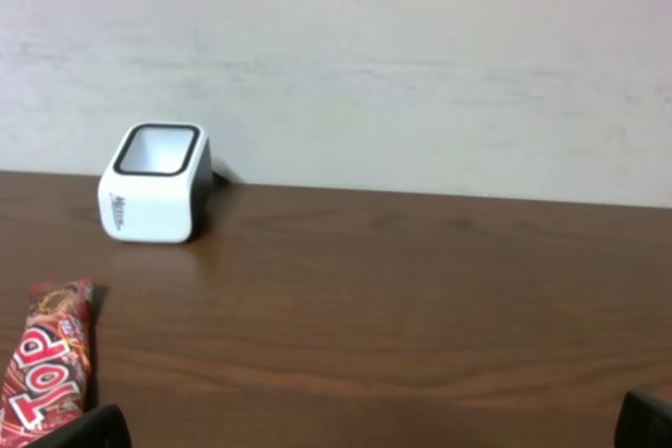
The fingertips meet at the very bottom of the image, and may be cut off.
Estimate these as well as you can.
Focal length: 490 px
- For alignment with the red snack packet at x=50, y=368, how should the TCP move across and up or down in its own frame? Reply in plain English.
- The alignment correction needed for the red snack packet at x=50, y=368 in gripper coordinates is 19.8 cm to the left and 11.3 cm down.
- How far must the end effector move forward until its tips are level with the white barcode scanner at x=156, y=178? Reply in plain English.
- The white barcode scanner at x=156, y=178: 37.7 cm.
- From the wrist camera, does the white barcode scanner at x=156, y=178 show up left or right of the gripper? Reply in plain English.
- From what I can see, left.
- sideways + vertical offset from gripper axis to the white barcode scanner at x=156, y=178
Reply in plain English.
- The in-plane displacement from the gripper axis to the white barcode scanner at x=156, y=178 amounts to 19.9 cm to the left and 4.2 cm down.
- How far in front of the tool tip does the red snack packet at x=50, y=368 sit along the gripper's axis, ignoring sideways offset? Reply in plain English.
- Close to 17.6 cm.
